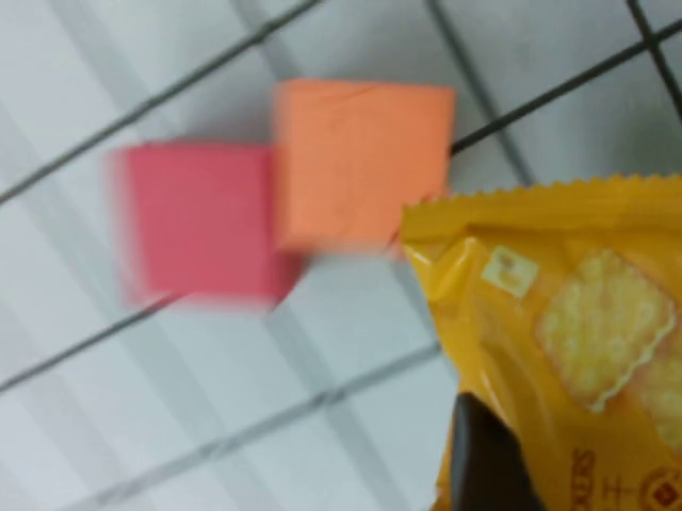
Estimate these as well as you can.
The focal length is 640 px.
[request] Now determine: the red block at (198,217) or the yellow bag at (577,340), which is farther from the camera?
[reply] the red block
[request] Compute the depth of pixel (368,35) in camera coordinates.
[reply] 0.164 m
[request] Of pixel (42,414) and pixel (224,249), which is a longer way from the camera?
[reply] pixel (42,414)
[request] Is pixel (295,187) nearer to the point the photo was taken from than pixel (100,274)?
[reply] yes
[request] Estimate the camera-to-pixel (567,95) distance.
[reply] 0.163 m
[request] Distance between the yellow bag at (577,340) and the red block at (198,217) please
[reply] 0.093 m
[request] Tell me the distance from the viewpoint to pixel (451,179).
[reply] 0.172 m
